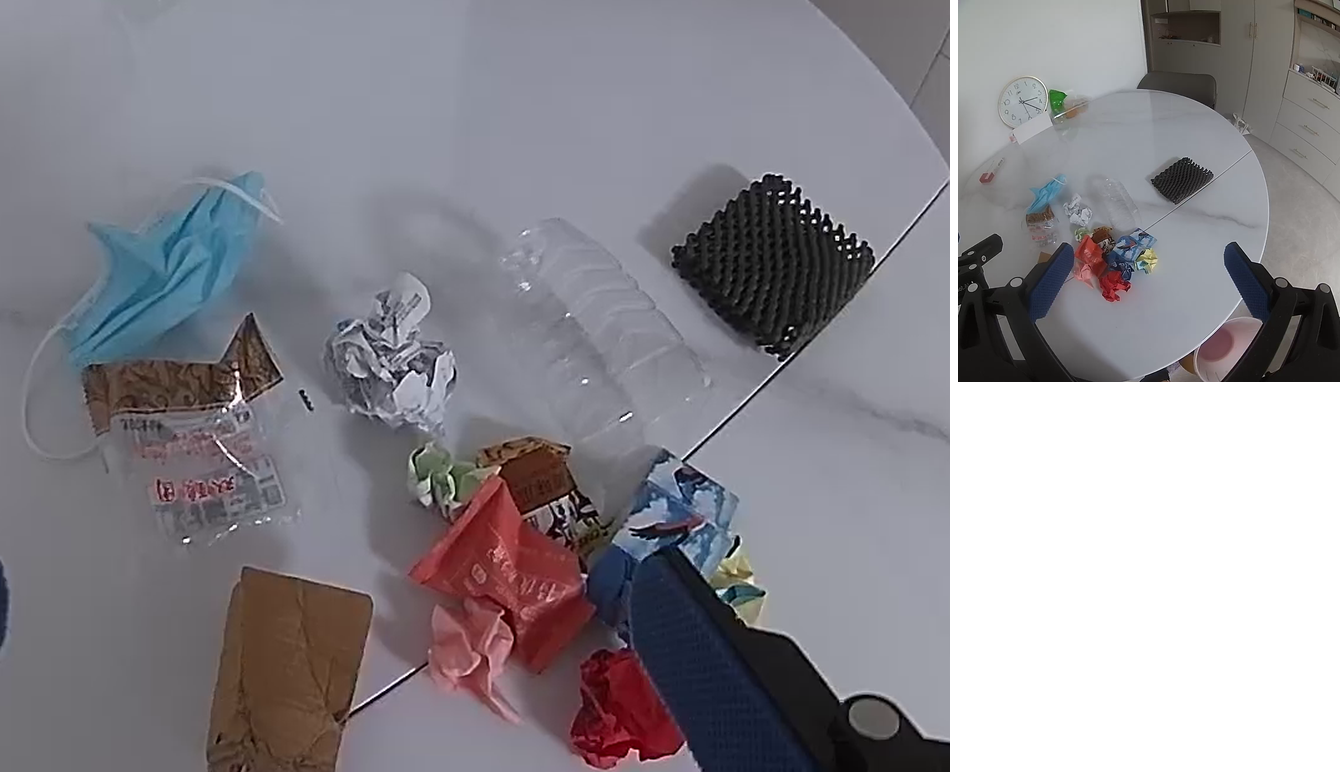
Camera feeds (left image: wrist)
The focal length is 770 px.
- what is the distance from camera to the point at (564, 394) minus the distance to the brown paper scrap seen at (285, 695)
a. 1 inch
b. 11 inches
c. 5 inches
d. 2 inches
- c
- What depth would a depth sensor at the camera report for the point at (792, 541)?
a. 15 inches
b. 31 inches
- a
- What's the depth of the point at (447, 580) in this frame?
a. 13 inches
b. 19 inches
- a
